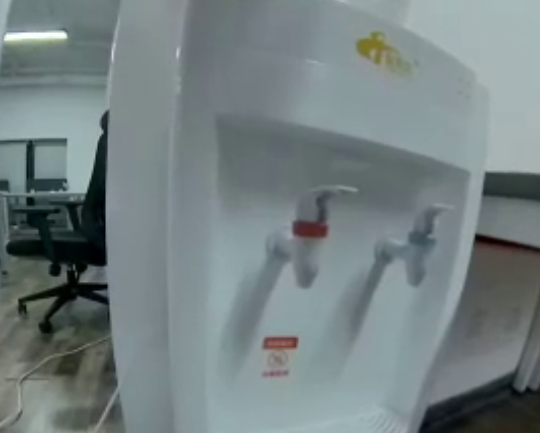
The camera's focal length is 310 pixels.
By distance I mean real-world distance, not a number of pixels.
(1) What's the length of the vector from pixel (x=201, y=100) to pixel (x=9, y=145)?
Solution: It's about 227.9 in.
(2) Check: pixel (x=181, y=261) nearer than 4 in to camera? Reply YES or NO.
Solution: NO
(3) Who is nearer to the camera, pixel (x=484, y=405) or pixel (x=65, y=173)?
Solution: Pixel (x=484, y=405) is closest.
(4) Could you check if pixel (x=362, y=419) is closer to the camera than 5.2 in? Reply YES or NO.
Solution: NO
